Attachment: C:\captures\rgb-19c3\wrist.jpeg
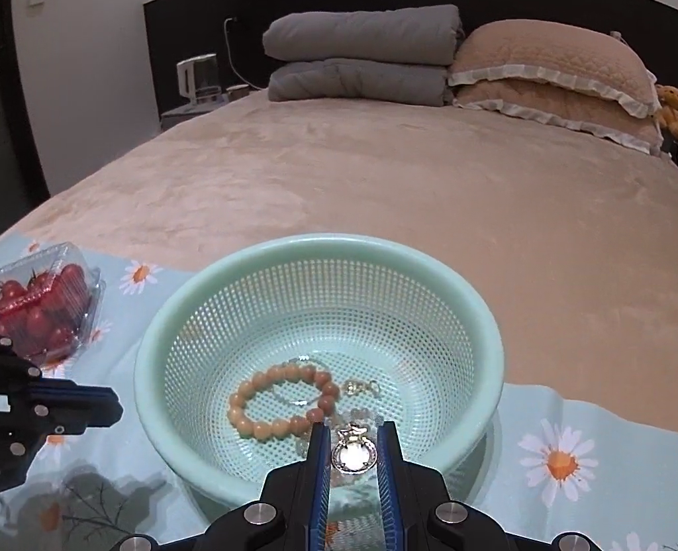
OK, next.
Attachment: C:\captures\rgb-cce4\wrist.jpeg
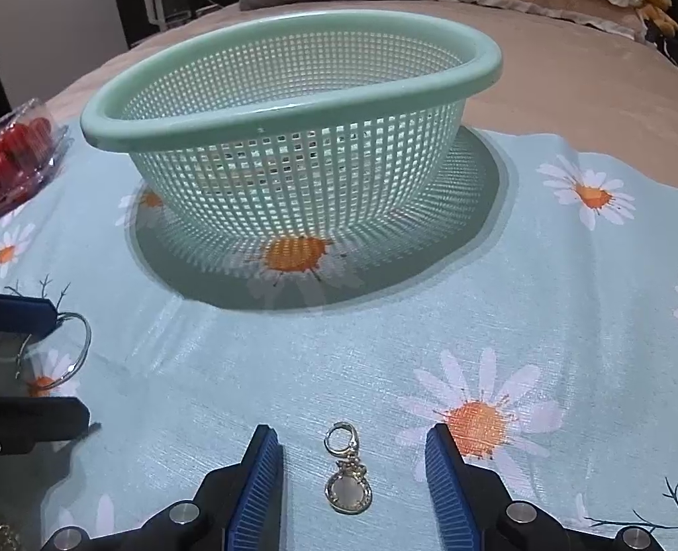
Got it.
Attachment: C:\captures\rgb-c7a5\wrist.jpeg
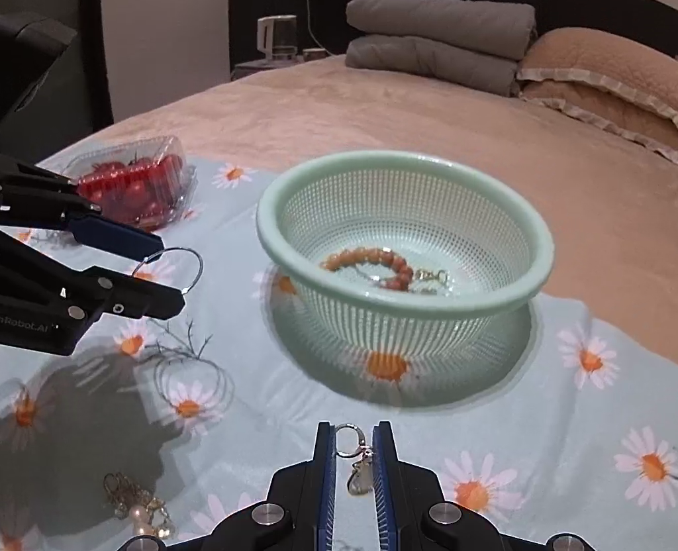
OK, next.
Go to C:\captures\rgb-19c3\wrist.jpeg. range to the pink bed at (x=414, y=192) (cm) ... 56.2
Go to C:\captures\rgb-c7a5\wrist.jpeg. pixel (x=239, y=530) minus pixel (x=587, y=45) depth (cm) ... -93.6
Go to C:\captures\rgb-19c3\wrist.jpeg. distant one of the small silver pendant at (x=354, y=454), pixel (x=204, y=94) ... pixel (x=204, y=94)
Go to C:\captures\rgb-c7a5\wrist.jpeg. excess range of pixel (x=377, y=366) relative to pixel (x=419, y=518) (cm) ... 19.6
